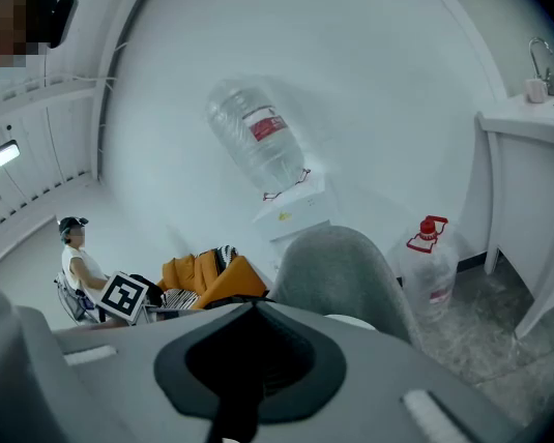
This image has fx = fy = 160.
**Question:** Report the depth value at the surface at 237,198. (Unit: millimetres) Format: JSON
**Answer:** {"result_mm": 914}

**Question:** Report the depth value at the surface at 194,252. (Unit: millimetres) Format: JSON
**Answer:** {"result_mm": 1395}

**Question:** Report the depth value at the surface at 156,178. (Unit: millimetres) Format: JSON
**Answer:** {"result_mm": 1116}

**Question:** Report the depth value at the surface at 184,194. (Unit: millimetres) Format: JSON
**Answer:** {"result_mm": 1069}

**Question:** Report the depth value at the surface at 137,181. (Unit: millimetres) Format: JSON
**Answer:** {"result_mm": 1276}

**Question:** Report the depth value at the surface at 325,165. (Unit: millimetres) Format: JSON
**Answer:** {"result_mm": 665}

